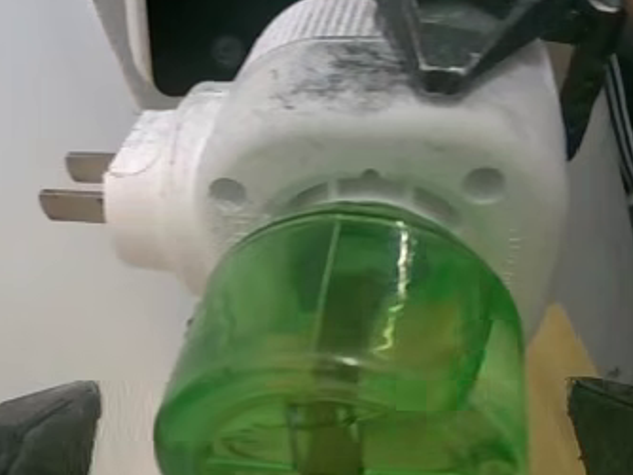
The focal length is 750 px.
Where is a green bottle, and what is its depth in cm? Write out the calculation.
Location: (340, 421)
Edge pixels: (167, 390), (524, 390)
Apparent span = 524 - 167 = 357 px
True span ≈ 4.4 cm
Distance = focal length * true span / apparent span = 750 * 4.4 / 357 = 9.2 cm
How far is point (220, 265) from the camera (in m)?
0.105
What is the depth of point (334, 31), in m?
0.110
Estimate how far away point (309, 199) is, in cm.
10.6
